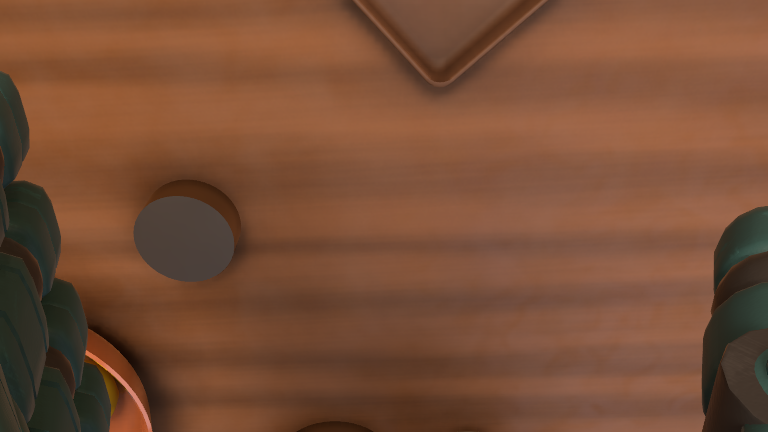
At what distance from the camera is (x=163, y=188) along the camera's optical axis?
408 millimetres

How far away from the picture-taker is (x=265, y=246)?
43.6 centimetres

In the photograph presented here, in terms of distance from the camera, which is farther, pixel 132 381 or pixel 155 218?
pixel 132 381

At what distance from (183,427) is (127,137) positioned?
0.772 ft

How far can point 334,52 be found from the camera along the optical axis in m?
0.38

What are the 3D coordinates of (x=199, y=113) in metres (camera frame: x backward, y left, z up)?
(-0.392, 0.107, 0.059)

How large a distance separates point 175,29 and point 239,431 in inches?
11.91

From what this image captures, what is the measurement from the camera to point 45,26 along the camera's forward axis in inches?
14.50

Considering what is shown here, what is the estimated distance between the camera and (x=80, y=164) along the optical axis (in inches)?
16.06

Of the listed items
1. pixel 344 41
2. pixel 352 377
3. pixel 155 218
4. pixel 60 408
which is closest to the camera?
pixel 60 408

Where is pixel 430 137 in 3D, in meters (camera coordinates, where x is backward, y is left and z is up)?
(-0.399, -0.027, 0.046)

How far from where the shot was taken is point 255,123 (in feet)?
1.30

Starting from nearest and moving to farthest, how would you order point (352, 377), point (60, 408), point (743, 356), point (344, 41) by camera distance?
point (743, 356) → point (60, 408) → point (344, 41) → point (352, 377)

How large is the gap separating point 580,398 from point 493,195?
0.604 ft

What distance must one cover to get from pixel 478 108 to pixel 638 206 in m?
0.12

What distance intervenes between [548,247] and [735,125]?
130 millimetres

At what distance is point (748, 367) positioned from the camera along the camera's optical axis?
11.2 cm

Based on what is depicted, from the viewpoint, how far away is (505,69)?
380 mm

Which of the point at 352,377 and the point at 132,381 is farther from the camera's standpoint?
the point at 352,377

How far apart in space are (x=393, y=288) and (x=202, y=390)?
16.6cm

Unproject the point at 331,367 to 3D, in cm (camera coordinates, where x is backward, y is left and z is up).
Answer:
(-48.5, 3.7, -10.8)

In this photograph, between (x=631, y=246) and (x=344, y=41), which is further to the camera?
(x=631, y=246)

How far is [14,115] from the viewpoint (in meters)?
0.15
